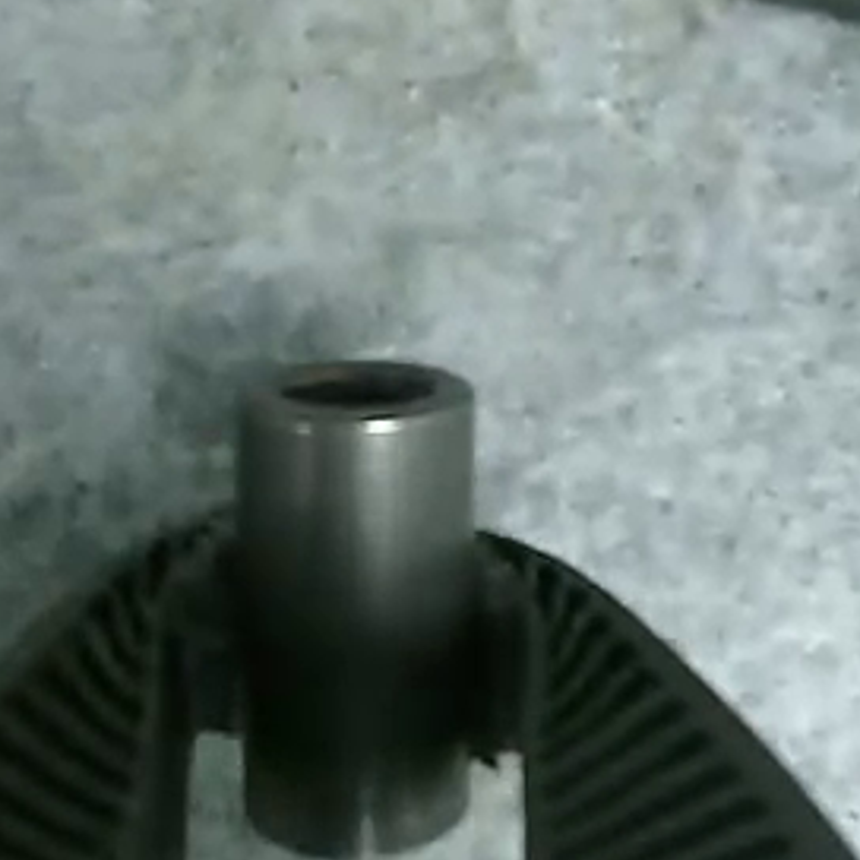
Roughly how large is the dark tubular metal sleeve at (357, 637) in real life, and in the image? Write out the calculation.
Physical size ~ 3.9 cm
Endpoints: (357, 365), (357, 855)
Size in pixels = 855 - 365 = 490 px
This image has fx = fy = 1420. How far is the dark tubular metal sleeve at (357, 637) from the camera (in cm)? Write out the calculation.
Distance from the camera = focal length * physical size / size in pixels = 1420 * 3.9 / 490 = 11.3 cm
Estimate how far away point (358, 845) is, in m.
0.112
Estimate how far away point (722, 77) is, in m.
0.159
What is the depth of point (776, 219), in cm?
15.5
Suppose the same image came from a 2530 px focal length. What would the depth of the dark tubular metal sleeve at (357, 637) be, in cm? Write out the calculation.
Distance from the camera = focal length * physical size / size in pixels = 2530 * 3.9 / 490 = 20.1 cm
